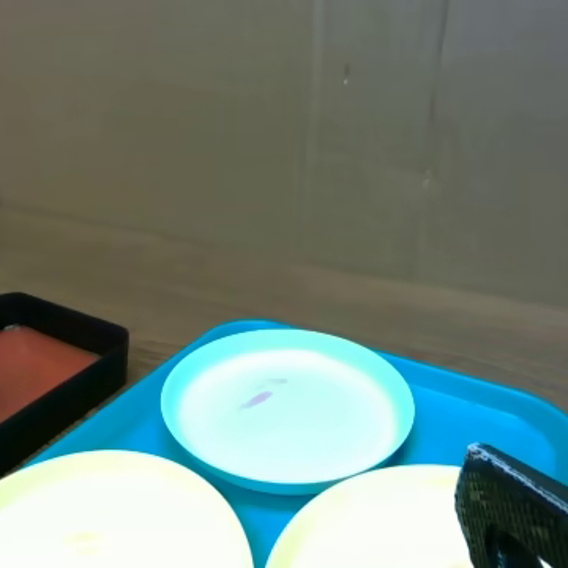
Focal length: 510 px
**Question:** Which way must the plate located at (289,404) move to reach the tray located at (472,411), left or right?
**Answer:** right

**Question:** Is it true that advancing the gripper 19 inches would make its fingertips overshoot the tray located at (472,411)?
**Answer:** yes

